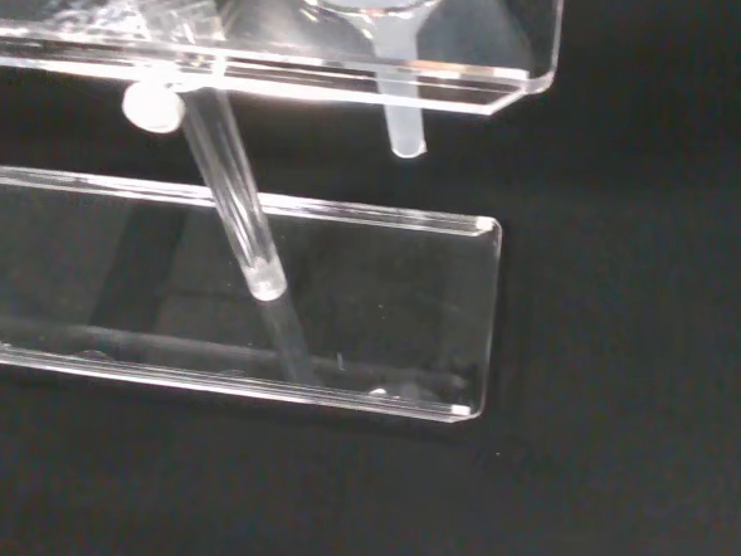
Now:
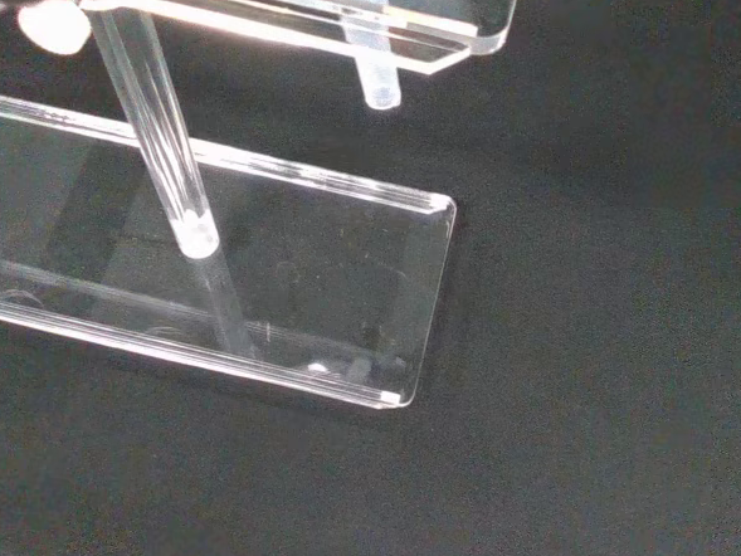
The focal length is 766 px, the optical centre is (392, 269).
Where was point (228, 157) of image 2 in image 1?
[282, 205]
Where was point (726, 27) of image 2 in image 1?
[740, 30]
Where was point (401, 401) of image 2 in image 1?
[472, 413]
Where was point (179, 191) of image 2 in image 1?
[250, 241]
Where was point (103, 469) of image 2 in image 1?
[202, 502]
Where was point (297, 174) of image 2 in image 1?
[348, 213]
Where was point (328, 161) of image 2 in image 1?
[373, 198]
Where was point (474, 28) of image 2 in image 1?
[524, 72]
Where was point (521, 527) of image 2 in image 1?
[598, 525]
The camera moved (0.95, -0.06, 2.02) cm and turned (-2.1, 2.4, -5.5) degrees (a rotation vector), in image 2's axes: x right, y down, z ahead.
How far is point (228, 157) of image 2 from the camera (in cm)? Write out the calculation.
Same point in image 1: (282, 205)
Lens distortion: small
With the camera's turn undone = (282, 205) rotated by (2.1, -2.4, 5.5) degrees = (257, 164)
Parallax in x = 257 - 228 = 29 px
Pixels from centre = 257 - 392 = -135 px
Depth = (focal length * move right - pixels from centre * move ahead) / parallax = (766 * 0.95 - (-135) * 2.02) / 29 = (727.7 - (-272.7)) / 29 = 1000.4 / 29 = 34.5 cm
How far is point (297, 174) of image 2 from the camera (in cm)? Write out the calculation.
Same point in image 1: (348, 213)
Lens distortion: small
With the camera's turn undone = (348, 213) rotated by (2.1, -2.4, 5.5) degrees = (323, 179)
Parallax in x = 323 - 297 = 26 px
Pixels from centre = 323 - 392 = -69 px
Depth = (focal length * move right - pixels from centre * move ahead) / parallax = (766 * 0.95 - (-69) * 2.02) / 26 = (727.7 - (-139.38)) / 26 = 867.08 / 26 = 33.3 cm
